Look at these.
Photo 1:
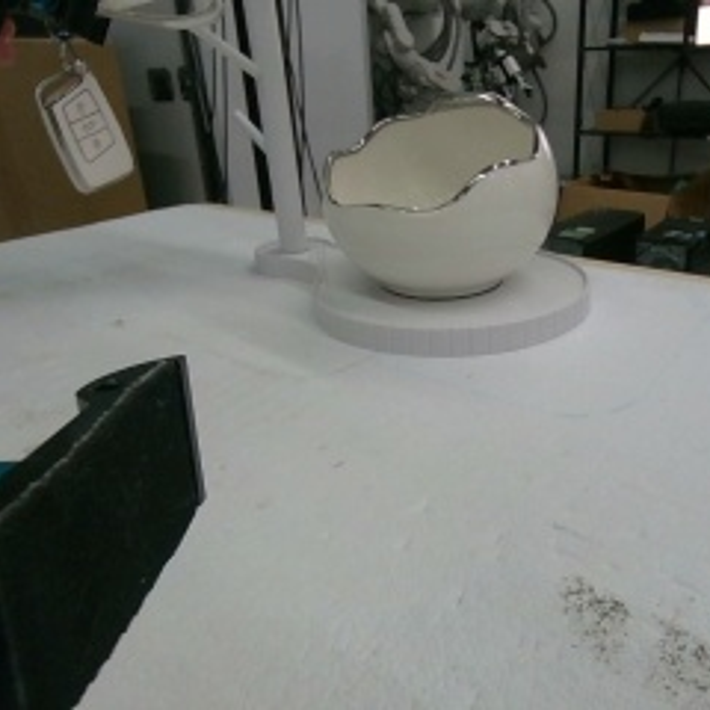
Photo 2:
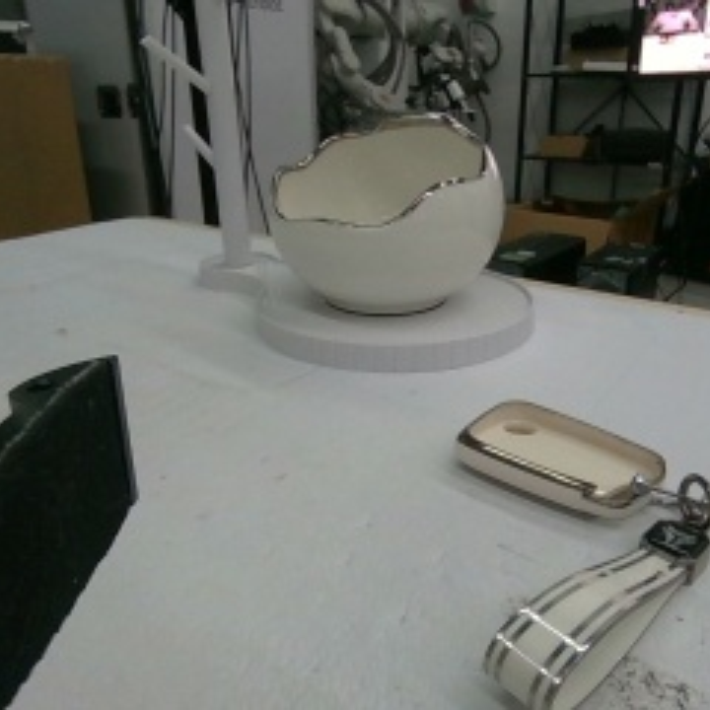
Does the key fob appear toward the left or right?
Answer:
right
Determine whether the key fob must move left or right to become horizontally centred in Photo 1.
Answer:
right
